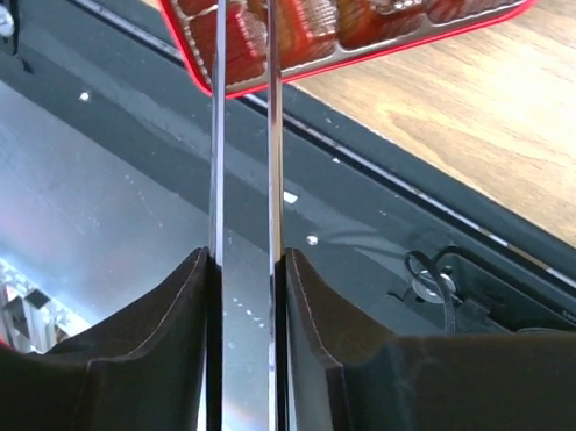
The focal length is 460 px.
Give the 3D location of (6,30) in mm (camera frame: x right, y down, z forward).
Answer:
(-258, -170, 396)

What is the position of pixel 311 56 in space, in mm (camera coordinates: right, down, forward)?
(12, -85, 241)

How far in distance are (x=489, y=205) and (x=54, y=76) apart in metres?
0.382

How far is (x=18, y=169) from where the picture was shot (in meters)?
0.533

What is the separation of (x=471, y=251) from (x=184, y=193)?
244 millimetres

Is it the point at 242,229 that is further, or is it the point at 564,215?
the point at 242,229

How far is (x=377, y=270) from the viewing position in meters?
0.359

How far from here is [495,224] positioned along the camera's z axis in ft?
0.991

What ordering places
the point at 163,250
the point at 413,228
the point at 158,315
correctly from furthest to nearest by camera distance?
the point at 163,250 → the point at 413,228 → the point at 158,315

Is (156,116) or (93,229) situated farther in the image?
(93,229)

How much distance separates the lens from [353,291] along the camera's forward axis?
38.3cm

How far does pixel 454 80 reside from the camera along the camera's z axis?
25.6cm

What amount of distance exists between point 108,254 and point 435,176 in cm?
40.4

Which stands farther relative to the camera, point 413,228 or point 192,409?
point 413,228

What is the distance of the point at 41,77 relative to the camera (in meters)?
0.415

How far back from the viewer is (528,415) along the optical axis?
0.031 m

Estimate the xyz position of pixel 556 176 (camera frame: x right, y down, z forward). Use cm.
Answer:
(15.0, -2.2, 26.0)

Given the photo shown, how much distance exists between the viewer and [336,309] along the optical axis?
93 millimetres

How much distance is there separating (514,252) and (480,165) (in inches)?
2.82

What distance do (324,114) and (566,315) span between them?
8.13 inches

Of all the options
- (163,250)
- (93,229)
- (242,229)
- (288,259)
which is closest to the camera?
(288,259)

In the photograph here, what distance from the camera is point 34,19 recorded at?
378 mm

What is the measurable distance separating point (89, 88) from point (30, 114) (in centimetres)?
10.9
